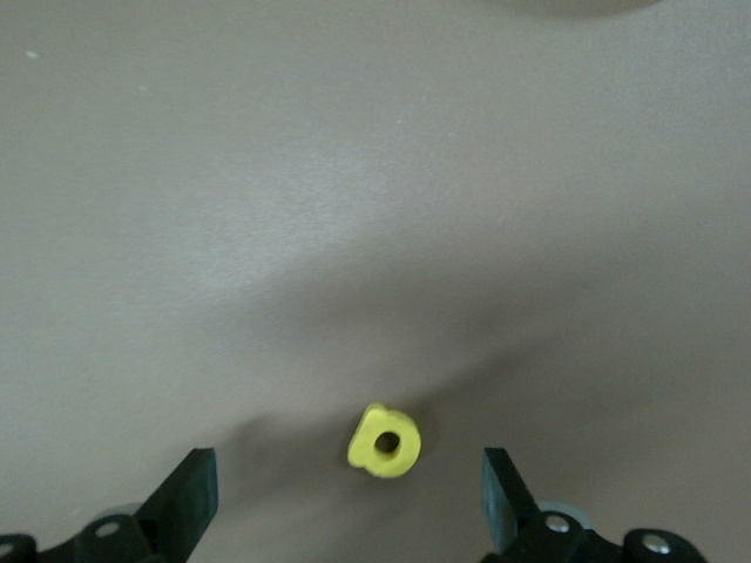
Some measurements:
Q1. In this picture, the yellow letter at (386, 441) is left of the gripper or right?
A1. Right.

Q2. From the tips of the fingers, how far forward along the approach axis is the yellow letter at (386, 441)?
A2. 1.5 centimetres.

